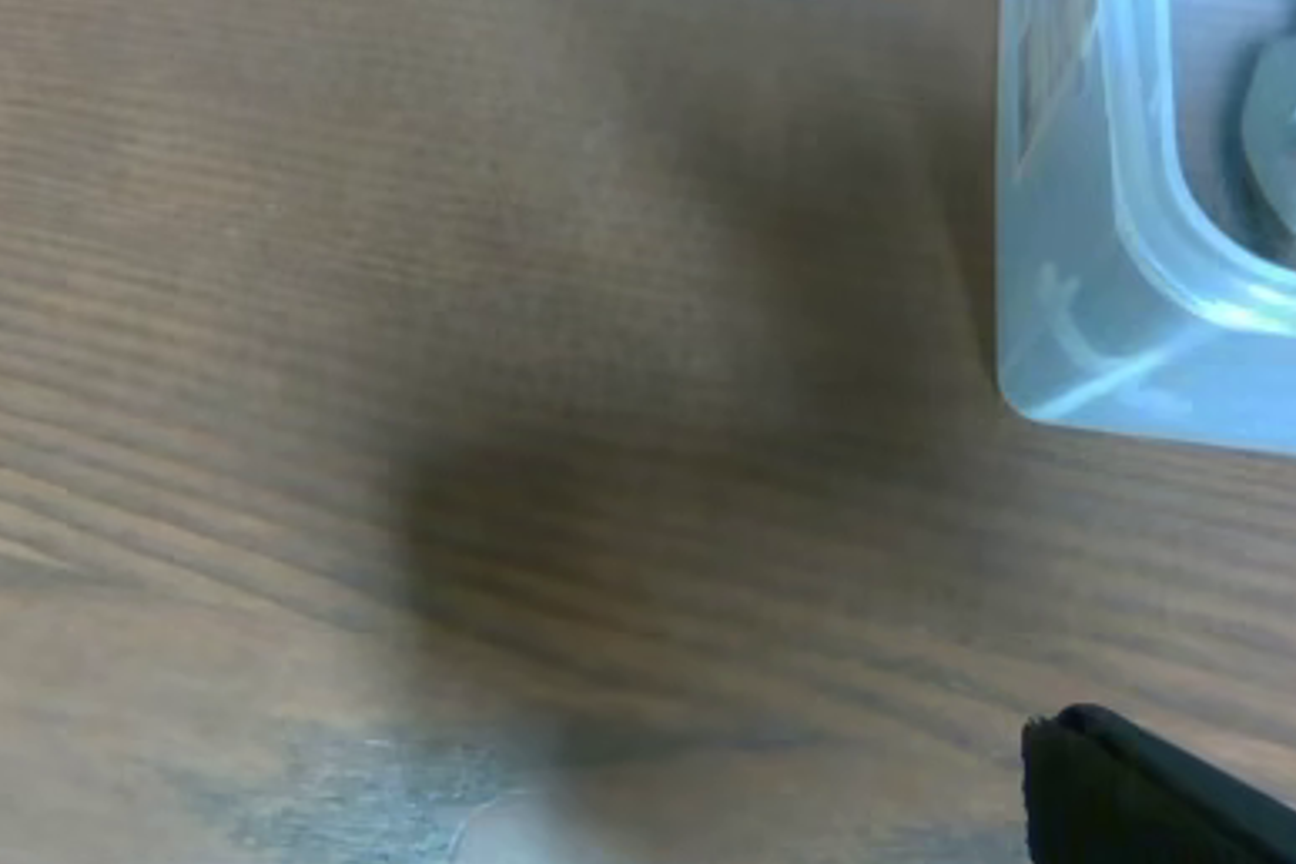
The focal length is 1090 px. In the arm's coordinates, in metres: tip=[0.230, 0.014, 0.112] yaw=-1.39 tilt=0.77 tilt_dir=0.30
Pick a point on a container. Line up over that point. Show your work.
Container: at (1220, 329)
Where the gripper would land: (568, 745)
Gap right in the image ≈ 0.088 m
Gap up in the image ≈ 0.051 m
Image right, in the arm's axes = (cos(yaw), sin(yaw)) = (cos(-1.39), sin(-1.39)) = (0.180, -0.984)
Image up, in the arm's axes = (-sin(yaw), cos(yaw)) = (0.984, 0.180)
Move = gap right × image right + gap up × image up = 0.088 × (0.180, -0.984) + 0.051 × (0.984, 0.180) = (0.066, -0.077) m
Target = tip + move = (0.230, 0.014) + (0.066, -0.077) = (0.296, -0.063) m
Length of the move = √(0.066² + (-0.077)²) = 0.101 m
Already lined up (within 0.02 m)? 0.101 ≥ 0.02, so no
